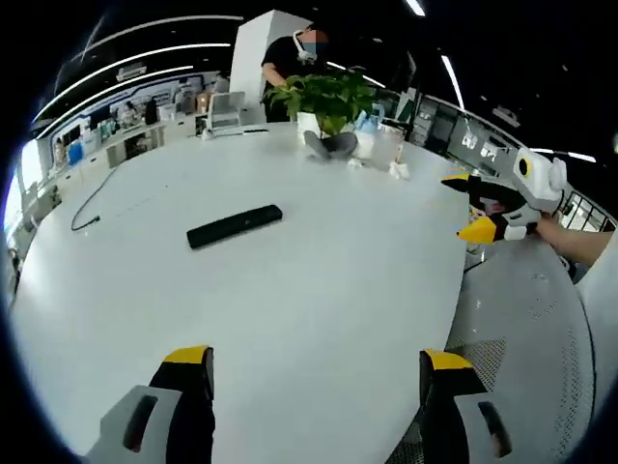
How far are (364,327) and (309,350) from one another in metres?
0.07

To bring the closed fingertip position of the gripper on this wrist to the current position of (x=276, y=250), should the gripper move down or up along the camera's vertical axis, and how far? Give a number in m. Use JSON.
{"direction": "up", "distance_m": 0.048}

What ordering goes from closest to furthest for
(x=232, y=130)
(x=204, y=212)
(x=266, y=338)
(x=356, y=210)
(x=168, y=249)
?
(x=266, y=338), (x=168, y=249), (x=204, y=212), (x=356, y=210), (x=232, y=130)

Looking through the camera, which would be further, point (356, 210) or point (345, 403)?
point (356, 210)

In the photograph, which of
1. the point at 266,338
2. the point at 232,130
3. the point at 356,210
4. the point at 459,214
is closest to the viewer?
the point at 266,338

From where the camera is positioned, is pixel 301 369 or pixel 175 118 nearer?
pixel 301 369

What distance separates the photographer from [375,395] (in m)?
0.15

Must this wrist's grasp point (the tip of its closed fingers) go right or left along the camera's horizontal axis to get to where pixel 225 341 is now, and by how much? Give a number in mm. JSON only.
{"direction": "left", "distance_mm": 90}

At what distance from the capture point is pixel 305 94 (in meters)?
0.50

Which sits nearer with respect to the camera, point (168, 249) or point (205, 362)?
point (205, 362)

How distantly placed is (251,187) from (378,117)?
478 millimetres

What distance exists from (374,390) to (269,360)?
0.334ft

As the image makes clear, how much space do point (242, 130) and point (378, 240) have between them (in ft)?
2.96

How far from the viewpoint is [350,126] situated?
0.57 m

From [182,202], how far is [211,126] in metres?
2.19

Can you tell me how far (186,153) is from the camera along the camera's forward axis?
1.816 feet

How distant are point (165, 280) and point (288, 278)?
0.16 m

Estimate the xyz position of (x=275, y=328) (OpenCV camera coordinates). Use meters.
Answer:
(-0.045, 0.079, 0.190)

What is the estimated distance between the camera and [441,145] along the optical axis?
4190mm

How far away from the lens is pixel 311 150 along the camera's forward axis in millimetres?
583

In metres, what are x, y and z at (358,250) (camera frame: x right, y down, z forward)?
(0.055, 0.002, 0.294)

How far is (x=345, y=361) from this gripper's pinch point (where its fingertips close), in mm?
80

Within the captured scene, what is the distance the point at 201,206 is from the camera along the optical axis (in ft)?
1.07

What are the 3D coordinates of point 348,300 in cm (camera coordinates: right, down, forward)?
(3.2, 5.8, 22.9)

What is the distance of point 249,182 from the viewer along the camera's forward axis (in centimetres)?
40.9

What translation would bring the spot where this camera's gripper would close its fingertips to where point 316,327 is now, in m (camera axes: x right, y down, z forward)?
(-0.002, 0.029, 0.074)

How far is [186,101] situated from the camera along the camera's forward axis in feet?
5.90
